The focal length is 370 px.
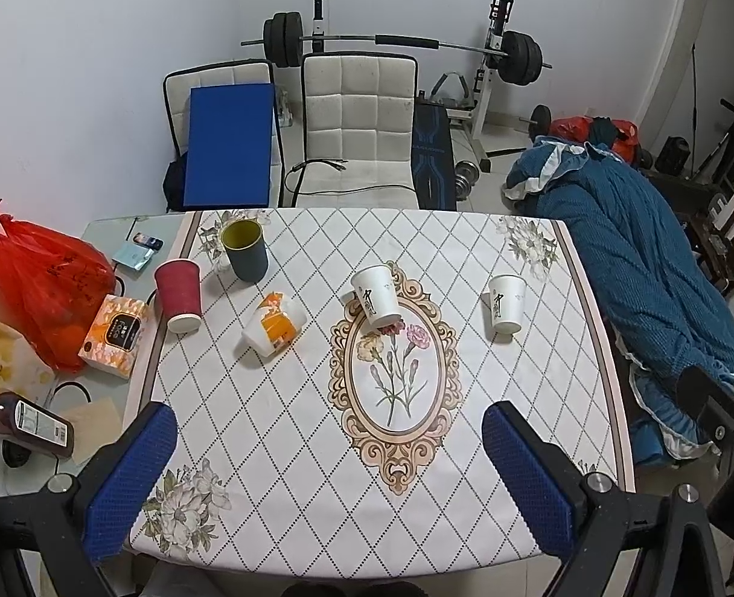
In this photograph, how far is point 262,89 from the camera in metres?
1.106

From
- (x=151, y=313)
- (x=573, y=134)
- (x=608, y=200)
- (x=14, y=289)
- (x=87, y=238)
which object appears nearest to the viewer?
(x=14, y=289)

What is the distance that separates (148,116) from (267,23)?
3.445 feet

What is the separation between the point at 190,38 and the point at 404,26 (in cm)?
133.0

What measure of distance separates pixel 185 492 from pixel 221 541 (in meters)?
0.097

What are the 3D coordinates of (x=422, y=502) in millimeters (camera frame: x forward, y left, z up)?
(499, -91, -309)

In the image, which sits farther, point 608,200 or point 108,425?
point 608,200

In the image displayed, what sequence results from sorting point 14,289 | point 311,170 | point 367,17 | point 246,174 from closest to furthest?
point 14,289 < point 246,174 < point 311,170 < point 367,17

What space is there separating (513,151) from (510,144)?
12.1cm

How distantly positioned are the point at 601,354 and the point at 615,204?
1243 mm

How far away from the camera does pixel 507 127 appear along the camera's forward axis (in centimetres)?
251.6

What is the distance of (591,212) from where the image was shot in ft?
4.866

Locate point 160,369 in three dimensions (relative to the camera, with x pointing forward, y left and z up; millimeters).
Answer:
(579, 367, -130)

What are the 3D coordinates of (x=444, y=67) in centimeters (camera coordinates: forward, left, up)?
(209.7, -55.8, 152.9)

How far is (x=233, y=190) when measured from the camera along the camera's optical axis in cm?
116.2

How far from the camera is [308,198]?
1.276m

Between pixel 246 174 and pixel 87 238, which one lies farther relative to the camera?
pixel 246 174

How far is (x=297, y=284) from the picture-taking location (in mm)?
699

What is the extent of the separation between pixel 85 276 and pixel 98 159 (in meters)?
0.447

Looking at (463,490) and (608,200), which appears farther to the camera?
(608,200)

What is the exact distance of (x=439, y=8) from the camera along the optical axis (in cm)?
172.2

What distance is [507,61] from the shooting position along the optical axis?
5.608ft

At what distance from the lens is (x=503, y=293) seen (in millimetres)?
645
